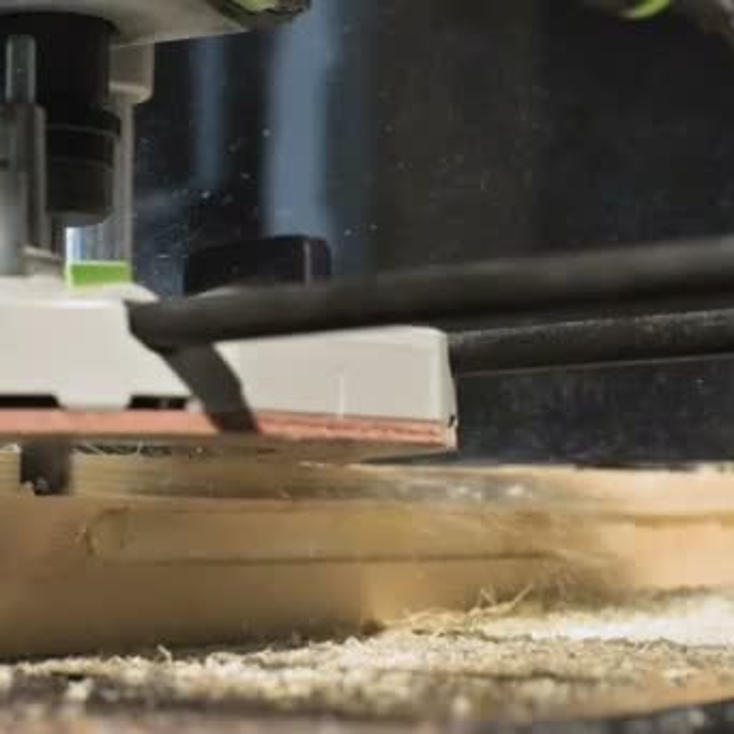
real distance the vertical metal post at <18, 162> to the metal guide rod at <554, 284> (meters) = 0.143
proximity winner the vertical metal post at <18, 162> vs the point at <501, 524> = vertical metal post at <18, 162>
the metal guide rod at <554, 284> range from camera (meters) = 0.448
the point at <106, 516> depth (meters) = 0.638
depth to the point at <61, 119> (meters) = 0.586
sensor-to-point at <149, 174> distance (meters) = 0.795
